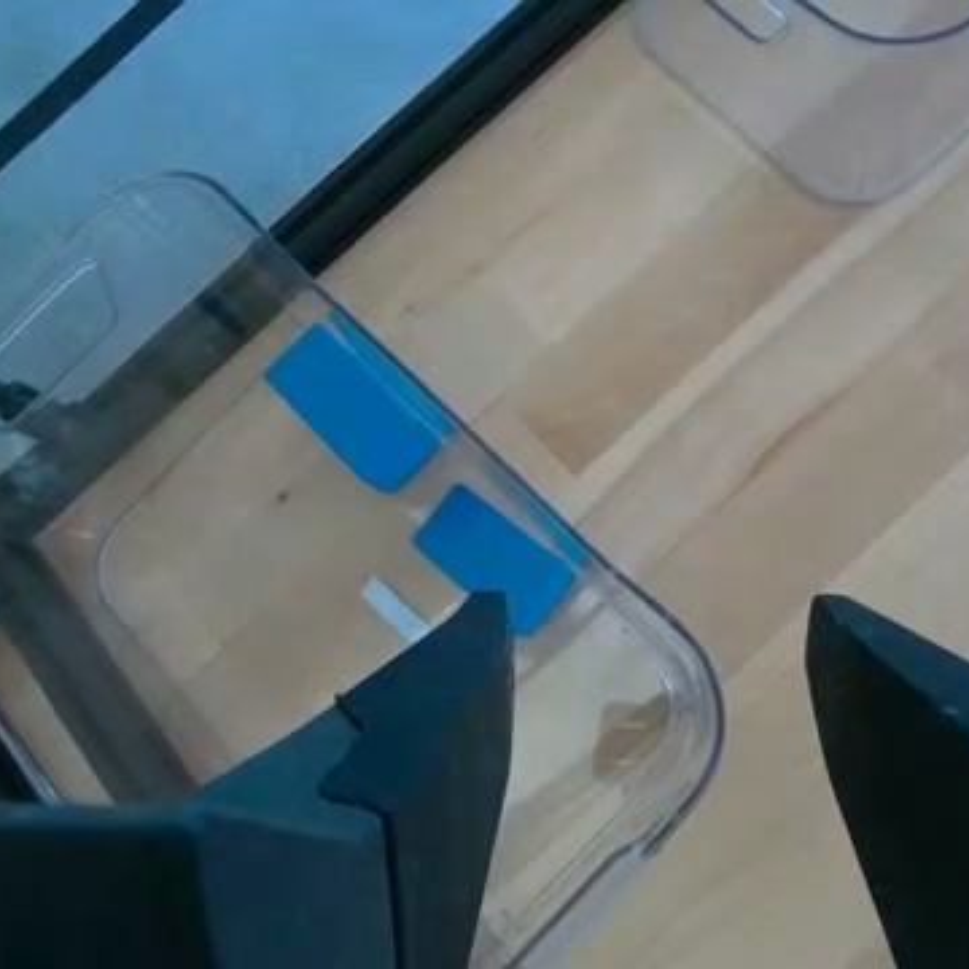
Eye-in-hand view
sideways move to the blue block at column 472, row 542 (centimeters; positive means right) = -5.1
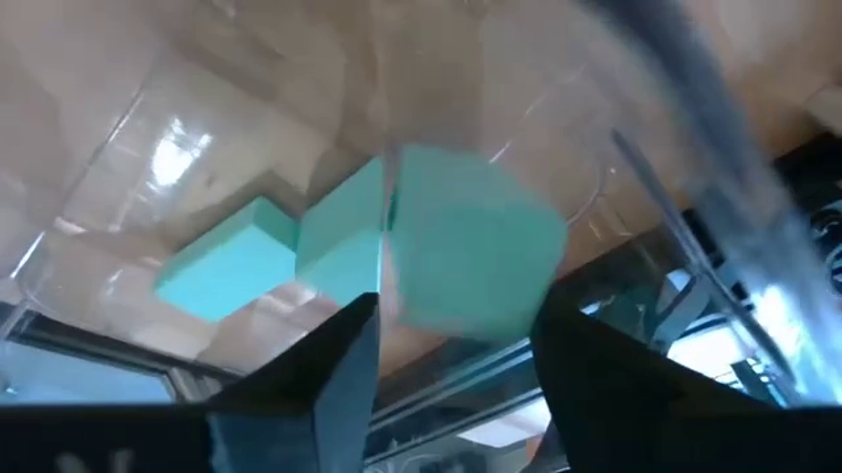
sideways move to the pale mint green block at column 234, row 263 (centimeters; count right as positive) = -8.1
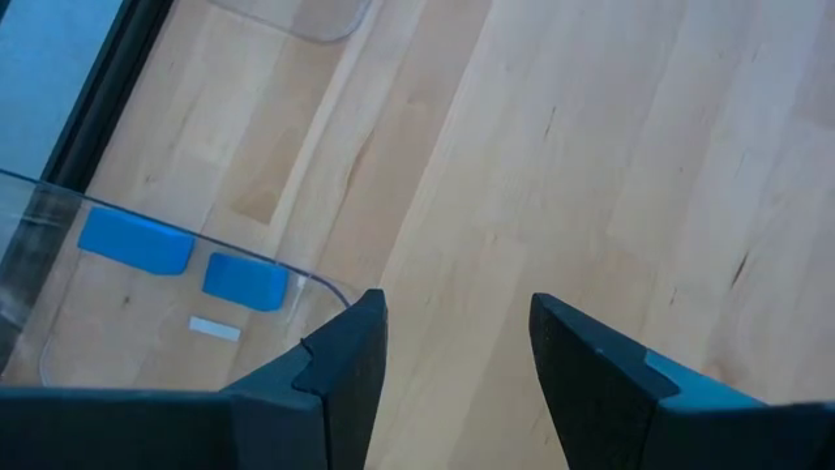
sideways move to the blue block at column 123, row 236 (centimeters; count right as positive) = -22.1
